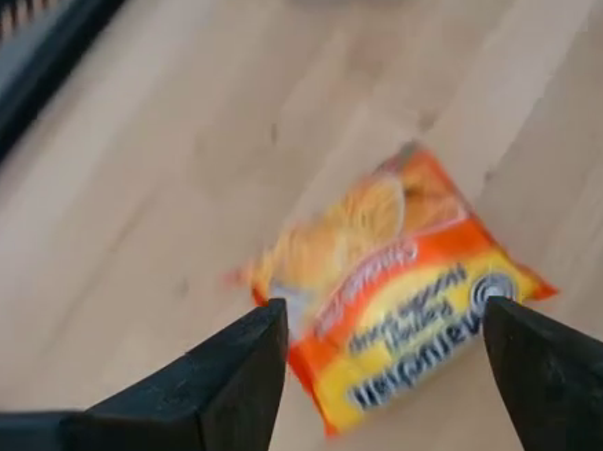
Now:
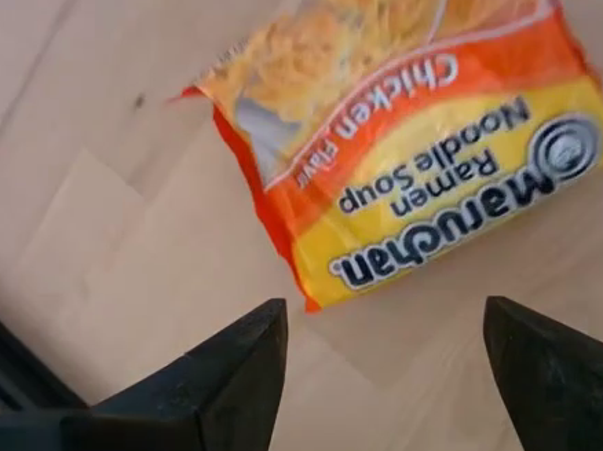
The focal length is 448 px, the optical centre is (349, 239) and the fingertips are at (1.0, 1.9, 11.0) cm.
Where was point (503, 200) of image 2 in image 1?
[460, 332]
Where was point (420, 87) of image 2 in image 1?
[394, 263]
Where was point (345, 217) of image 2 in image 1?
[353, 357]
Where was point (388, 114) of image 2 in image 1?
[375, 282]
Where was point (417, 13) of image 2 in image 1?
[387, 219]
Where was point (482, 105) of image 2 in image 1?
[436, 271]
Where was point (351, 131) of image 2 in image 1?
[352, 295]
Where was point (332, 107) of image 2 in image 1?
[337, 281]
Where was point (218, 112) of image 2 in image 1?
[255, 290]
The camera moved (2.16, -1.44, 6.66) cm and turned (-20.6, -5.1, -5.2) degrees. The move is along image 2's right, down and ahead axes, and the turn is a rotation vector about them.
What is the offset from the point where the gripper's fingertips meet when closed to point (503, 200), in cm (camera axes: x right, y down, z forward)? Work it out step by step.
Match in image 1: (460, 332)
Lens distortion: small
With the camera's turn undone = (460, 332) rotated by (20.6, 5.1, 5.2) degrees = (500, 181)
Disparity in y = 181 - 200 = -19 px
Pixels from centre = 181 - 239 = -58 px
Depth = (focal length × move down - pixels from centre × move ahead) / disparity = (448 × (-1.44) - (-58) × 6.66) / (-19) = (-645.12 - (-386.28)) / (-19) = -258.84 / (-19) = 13.6 cm
Right of the camera = (x - centre x) × depth / focal length = (503 - 349) × 13.6 / 448 = 4.7 cm
Down from the camera = (y - centre y) × depth / focal length = (200 - 239) × 13.6 / 448 = -1.2 cm
From the fingertips = (right, down, depth) - fingertips = (4.7, -1.2, 13.6) - (1.0, 1.9, 11.0) = (3.7, -3.1, 2.6) cm
Between the fingers? no
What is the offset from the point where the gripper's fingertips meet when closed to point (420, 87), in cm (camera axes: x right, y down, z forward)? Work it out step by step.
Match in image 1: (394, 263)
Lens distortion: small
With the camera's turn undone = (394, 263) rotated by (20.6, 5.1, 5.2) degrees = (443, 103)
Disparity in x = 443 - 420 = 23 px
Pixels from centre = 443 - 349 = 94 px
Depth = (focal length × move right - pixels from centre × move ahead) / disparity = (448 × 2.16 - 94 × 6.66) / 23 = (967.68 - 626.04) / 23 = 341.64 / 23 = 14.9 cm
Right of the camera = (x - centre x) × depth / focal length = (420 - 349) × 14.9 / 448 = 2.4 cm
Down from the camera = (y - centre y) × depth / focal length = (87 - 239) × 14.9 / 448 = -5.1 cm
From the fingertips = (right, down, depth) - fingertips = (2.4, -5.1, 14.9) - (1.0, 1.9, 11.0) = (1.4, -7.0, 3.9) cm
Between the fingers? no
